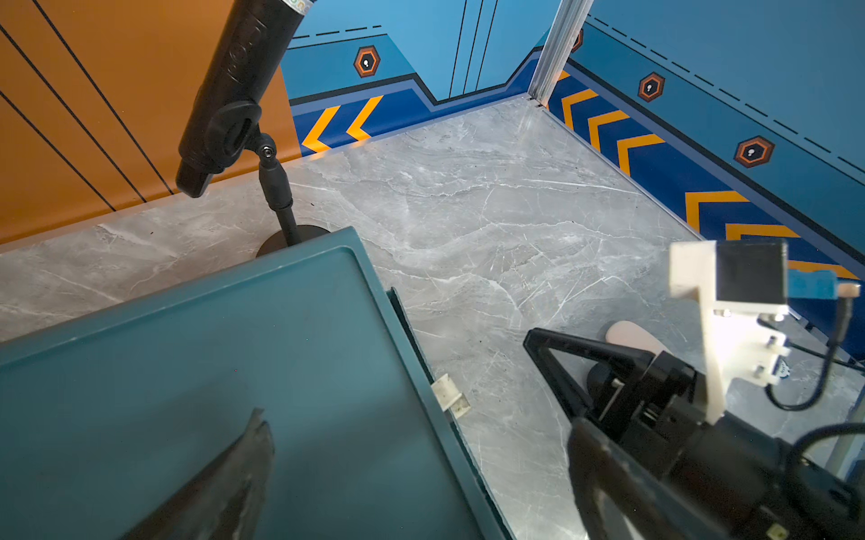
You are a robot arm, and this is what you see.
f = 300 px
the pinkish-cream mouse left-right relation to gripper	right
